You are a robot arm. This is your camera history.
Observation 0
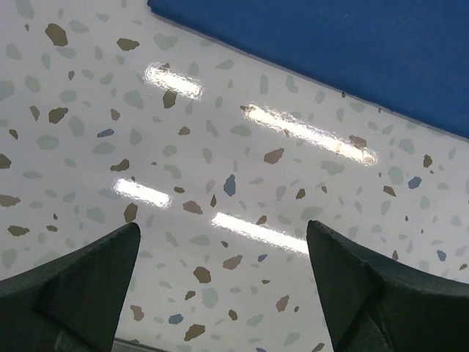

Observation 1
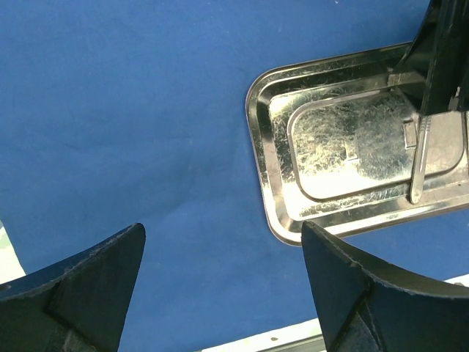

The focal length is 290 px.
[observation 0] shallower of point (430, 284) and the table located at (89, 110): point (430, 284)
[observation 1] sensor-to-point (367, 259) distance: 9.2 cm
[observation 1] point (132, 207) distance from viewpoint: 26.3 cm
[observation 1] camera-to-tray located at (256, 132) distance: 25.8 cm
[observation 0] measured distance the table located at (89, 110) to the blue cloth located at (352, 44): 25.7 cm
